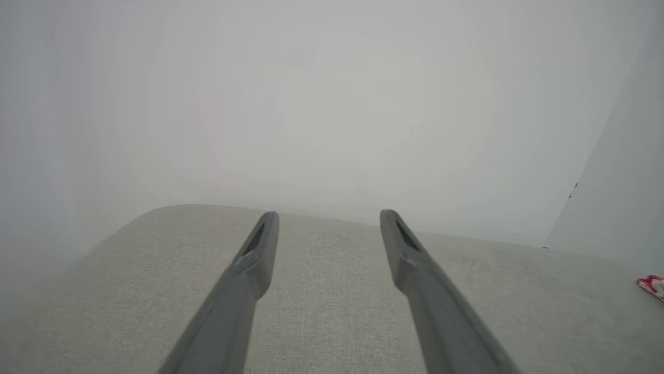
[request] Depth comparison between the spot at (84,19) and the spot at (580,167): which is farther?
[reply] The spot at (580,167)
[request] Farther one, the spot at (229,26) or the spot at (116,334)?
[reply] The spot at (229,26)
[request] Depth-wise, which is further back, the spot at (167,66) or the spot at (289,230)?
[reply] The spot at (167,66)
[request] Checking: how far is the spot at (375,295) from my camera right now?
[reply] Roughly 0.311 metres
